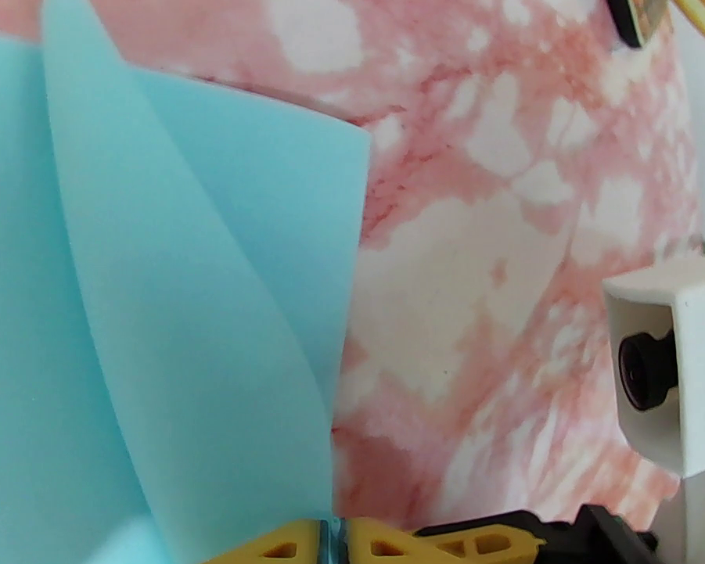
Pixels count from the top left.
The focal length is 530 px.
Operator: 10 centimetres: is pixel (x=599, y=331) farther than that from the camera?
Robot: yep
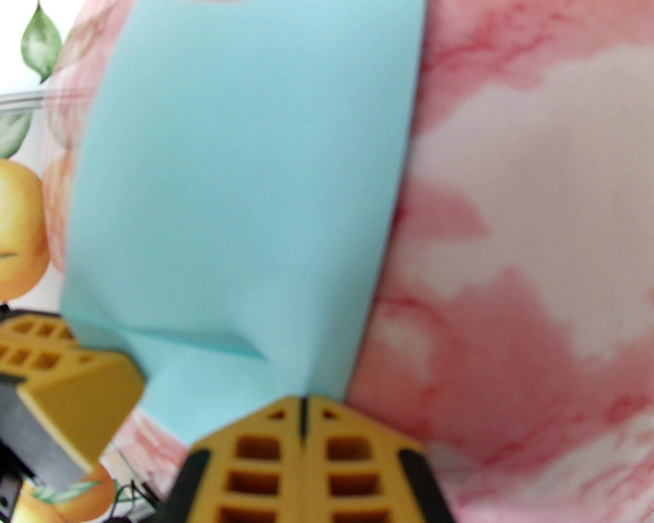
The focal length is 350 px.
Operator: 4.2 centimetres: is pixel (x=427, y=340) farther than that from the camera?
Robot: yep
